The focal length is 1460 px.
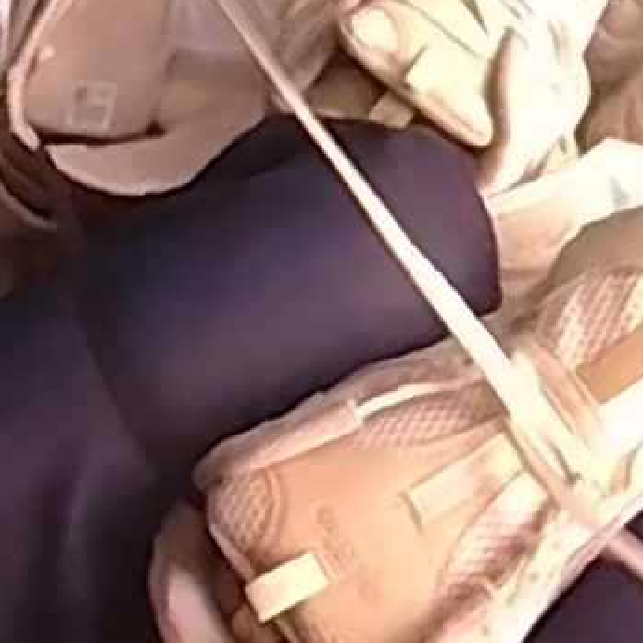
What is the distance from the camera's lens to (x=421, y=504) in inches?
17.46

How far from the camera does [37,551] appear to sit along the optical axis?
0.476 m

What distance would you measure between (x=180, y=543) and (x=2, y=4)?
30.1cm

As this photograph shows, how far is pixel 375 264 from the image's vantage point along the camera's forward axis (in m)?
0.471

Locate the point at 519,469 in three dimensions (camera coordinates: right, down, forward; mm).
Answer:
(60, 44, 452)

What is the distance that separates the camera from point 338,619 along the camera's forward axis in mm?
436

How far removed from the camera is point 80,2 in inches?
27.82

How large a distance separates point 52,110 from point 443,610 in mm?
394

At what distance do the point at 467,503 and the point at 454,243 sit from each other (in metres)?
0.095

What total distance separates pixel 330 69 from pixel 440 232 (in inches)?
5.99

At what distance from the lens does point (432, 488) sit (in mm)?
446

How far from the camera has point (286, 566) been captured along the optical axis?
0.432 metres

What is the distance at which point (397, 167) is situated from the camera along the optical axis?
0.492 metres

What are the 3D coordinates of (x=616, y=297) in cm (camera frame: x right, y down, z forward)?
(9.2, -0.8, 46.5)

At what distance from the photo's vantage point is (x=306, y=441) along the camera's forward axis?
445 mm

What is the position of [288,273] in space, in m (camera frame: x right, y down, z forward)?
(-0.011, -0.016, 0.472)
